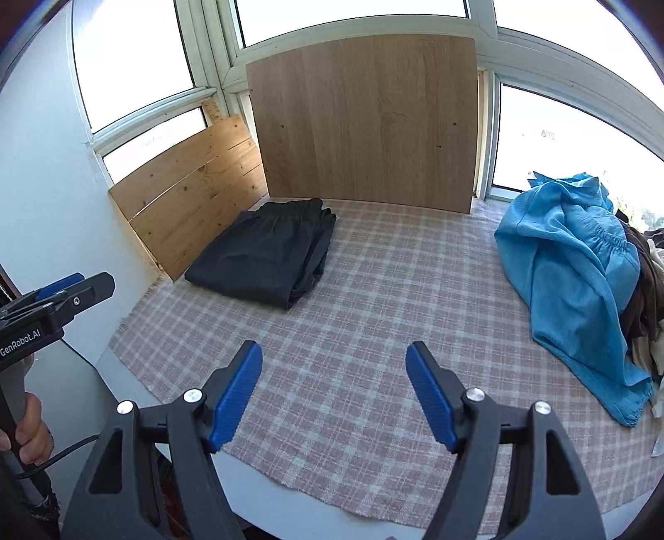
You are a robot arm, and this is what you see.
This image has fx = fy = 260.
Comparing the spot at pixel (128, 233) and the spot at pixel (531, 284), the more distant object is the spot at pixel (128, 233).
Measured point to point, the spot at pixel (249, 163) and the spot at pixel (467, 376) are 72.5cm apart.
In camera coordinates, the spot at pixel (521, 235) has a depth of 36.6cm.
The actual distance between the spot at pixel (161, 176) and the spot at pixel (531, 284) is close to 76.6cm.
